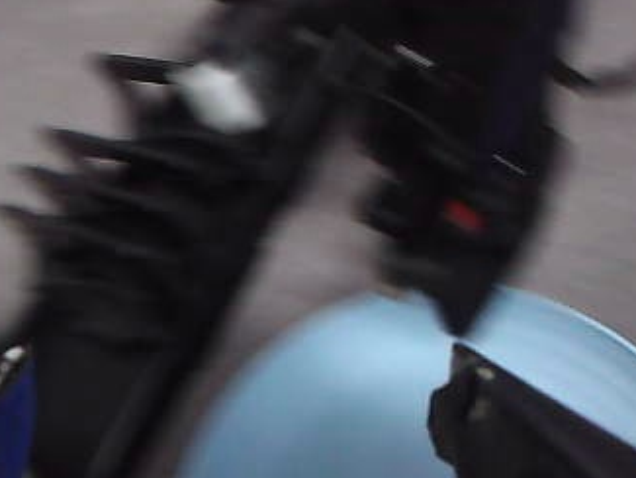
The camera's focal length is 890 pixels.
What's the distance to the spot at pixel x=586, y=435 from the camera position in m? 0.104 meters
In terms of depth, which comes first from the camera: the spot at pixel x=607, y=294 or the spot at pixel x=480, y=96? The spot at pixel x=480, y=96
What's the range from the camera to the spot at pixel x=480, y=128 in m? 0.253 meters
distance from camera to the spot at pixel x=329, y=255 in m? 0.441 meters
